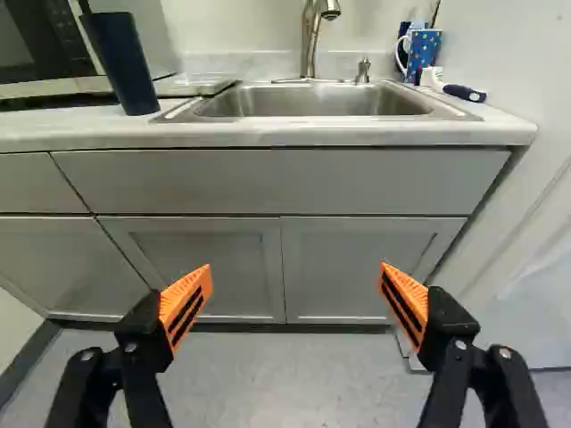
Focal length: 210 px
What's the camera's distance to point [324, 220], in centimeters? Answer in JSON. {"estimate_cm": 49.9}
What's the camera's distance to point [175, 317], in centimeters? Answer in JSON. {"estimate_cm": 12.7}
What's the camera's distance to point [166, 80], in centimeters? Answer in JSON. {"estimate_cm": 70.3}
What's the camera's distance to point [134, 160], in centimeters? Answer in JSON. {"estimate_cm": 42.4}
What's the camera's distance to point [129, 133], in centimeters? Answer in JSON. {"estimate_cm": 39.9}
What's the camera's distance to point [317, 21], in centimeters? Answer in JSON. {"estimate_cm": 59.5}
